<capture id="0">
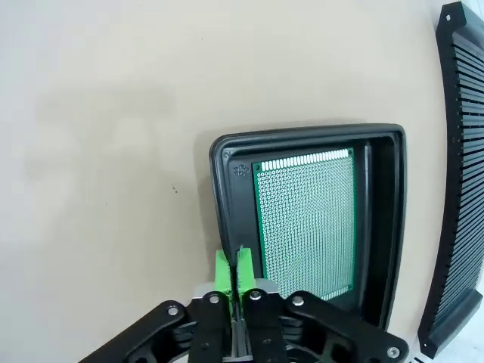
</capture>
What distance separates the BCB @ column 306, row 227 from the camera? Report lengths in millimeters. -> Roughly 178 mm
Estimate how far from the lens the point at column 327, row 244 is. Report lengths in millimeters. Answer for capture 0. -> Roughly 187 mm
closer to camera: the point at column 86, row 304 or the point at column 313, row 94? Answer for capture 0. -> The point at column 86, row 304
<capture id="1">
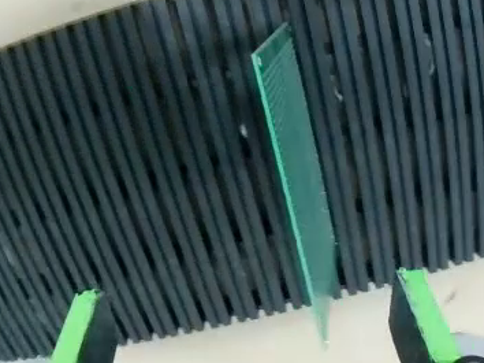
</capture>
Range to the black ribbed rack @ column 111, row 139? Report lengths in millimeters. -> Roughly 226 mm
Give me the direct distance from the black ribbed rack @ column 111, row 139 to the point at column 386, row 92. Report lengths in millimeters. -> Roughly 131 mm
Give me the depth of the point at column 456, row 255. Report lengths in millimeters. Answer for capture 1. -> Roughly 256 mm
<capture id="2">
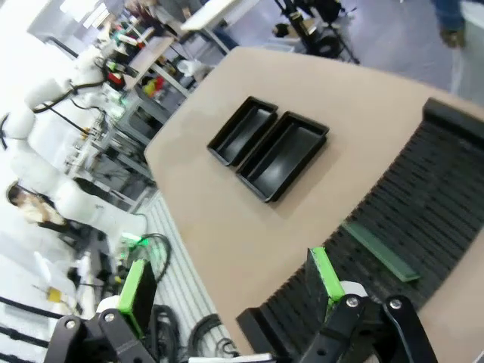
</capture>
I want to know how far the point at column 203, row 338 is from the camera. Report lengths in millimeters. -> Roughly 643 mm
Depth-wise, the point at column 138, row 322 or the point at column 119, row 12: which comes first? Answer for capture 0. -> The point at column 138, row 322
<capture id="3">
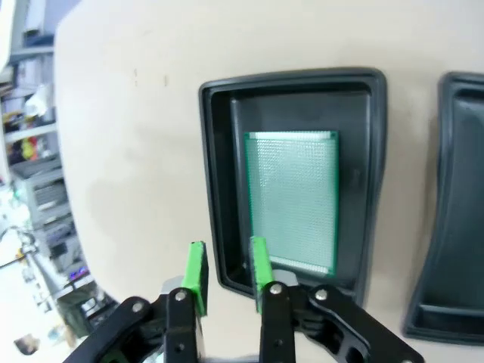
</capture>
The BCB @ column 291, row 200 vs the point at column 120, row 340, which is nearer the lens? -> The point at column 120, row 340
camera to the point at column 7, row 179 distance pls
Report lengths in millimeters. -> Roughly 1353 mm
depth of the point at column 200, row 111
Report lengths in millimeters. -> Roughly 208 mm
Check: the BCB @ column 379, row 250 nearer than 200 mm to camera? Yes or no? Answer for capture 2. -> No
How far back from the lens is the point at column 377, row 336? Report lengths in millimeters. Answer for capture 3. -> Roughly 76 mm
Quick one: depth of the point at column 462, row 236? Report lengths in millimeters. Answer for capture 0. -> Roughly 265 mm
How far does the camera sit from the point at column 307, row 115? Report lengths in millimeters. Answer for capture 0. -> Roughly 171 mm
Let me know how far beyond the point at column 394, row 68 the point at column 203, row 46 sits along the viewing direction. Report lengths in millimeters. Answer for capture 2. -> Roughly 2541 mm
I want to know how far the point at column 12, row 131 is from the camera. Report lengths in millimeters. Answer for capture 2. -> Roughly 661 mm
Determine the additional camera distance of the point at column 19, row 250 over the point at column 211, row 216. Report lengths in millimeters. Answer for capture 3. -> Roughly 1519 mm
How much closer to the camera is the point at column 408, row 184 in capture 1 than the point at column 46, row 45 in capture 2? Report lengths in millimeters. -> 2673 mm
